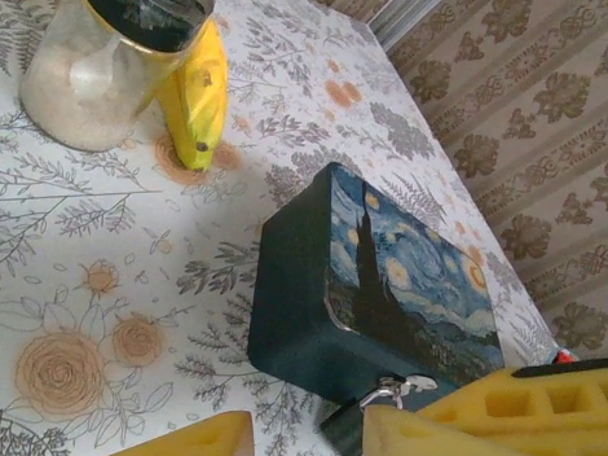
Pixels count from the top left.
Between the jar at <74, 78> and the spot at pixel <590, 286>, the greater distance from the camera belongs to the spot at pixel <590, 286>.
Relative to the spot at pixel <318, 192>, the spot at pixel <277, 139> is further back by five inches.
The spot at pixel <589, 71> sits twenty-six inches from the camera.
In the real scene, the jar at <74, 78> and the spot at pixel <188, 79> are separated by three inches, point to point.
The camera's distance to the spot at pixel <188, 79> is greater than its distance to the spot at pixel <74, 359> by four inches.
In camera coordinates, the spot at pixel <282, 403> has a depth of twelve inches.
